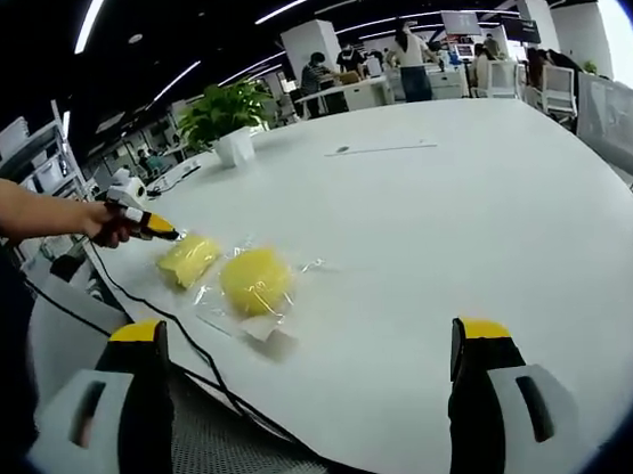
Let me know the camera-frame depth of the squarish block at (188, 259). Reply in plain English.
The camera depth at the squarish block at (188, 259) is 0.337 m.

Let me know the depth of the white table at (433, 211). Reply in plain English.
The camera depth at the white table at (433, 211) is 0.307 m.

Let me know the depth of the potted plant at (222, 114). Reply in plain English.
The camera depth at the potted plant at (222, 114) is 0.695 m.

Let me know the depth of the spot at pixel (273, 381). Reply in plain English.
The camera depth at the spot at pixel (273, 381) is 0.191 m.

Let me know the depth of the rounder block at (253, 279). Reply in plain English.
The camera depth at the rounder block at (253, 279) is 0.249 m.

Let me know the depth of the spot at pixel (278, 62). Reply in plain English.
The camera depth at the spot at pixel (278, 62) is 5.001 m.

